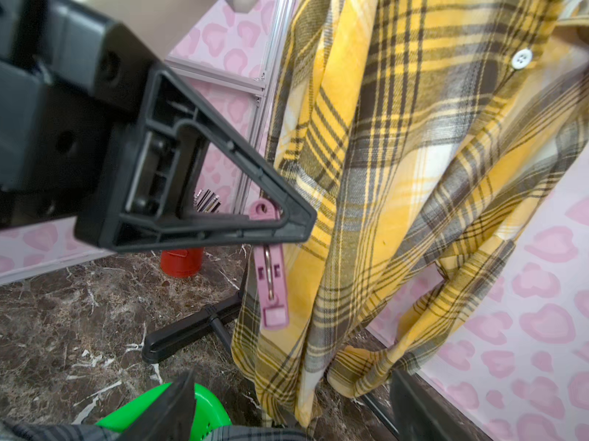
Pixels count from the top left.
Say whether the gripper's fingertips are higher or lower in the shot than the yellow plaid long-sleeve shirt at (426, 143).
lower
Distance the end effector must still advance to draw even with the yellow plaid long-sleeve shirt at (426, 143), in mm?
149 mm
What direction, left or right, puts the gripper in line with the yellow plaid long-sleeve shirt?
right
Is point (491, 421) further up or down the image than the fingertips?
down
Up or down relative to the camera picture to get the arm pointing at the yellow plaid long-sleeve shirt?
up
